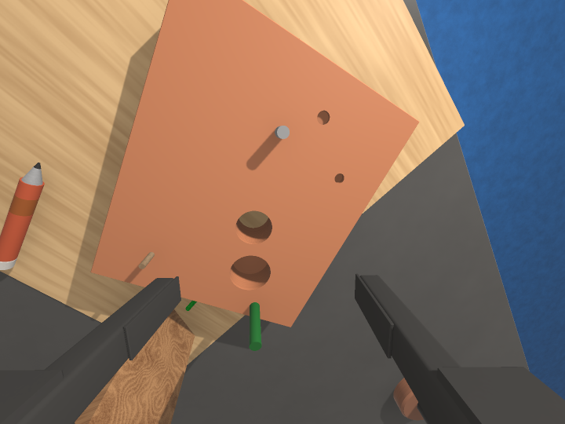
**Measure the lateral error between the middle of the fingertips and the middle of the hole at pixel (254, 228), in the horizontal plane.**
0.006 metres

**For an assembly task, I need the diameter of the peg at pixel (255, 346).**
0.009 metres

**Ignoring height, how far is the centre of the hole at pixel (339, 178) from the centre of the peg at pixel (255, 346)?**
0.139 metres

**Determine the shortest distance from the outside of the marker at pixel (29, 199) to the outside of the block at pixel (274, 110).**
0.059 metres

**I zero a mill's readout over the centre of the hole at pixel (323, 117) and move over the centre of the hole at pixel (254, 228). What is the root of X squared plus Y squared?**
0.098 metres

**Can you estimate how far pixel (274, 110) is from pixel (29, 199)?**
0.200 metres

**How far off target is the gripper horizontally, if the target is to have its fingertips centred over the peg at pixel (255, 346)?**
0.083 metres

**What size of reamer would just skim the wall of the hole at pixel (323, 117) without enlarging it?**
0.009 metres

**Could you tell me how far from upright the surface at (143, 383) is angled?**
0°

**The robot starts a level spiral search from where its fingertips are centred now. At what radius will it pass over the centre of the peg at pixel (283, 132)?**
0.073 metres

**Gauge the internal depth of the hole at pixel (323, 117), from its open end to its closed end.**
0.003 metres

